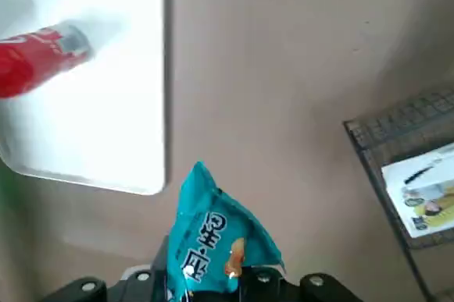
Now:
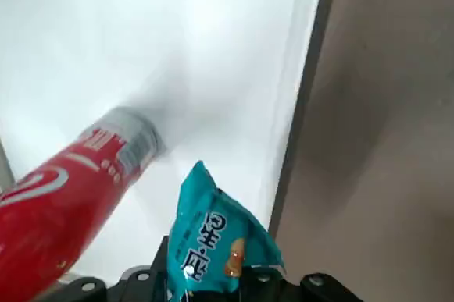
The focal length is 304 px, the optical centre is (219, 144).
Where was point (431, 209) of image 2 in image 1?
[309, 102]
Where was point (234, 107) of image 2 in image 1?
[188, 36]
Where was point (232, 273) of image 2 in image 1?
moved
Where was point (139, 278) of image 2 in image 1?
on the gripper
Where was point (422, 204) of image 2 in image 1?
[303, 98]
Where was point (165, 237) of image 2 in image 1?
on the gripper
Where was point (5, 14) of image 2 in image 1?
out of view
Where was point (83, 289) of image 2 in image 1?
on the gripper
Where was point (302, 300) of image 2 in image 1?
on the gripper
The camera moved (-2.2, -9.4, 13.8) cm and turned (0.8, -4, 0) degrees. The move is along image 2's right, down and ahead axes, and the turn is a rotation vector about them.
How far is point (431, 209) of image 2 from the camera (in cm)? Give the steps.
Same point in image 1: (309, 102)
Lens distortion: small
Without the rotation = (309, 102) rotated by (-0.8, 4, 0) degrees = (332, 105)
Disparity in y = 105 - 209 = -104 px
Pixels from centre = 105 - 144 = -39 px
Depth = (focal length * move down - pixels from centre * move ahead) / disparity = (304 * (-9.4) - (-39) * 13.8) / (-104) = (-2857.6 - (-538.2)) / (-104) = -2319.4 / (-104) = 22.3 cm
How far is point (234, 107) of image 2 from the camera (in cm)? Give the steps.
Same point in image 1: (188, 36)
Lens distortion: small
Without the rotation = (188, 36) rotated by (-0.8, 4, 0) degrees = (209, 41)
Disparity in y = 41 - 107 = -66 px
Pixels from centre = 41 - 144 = -103 px
Depth = (focal length * move down - pixels from centre * move ahead) / disparity = (304 * (-9.4) - (-103) * 13.8) / (-66) = (-2857.6 - (-1421.4)) / (-66) = -1436.2 / (-66) = 21.8 cm
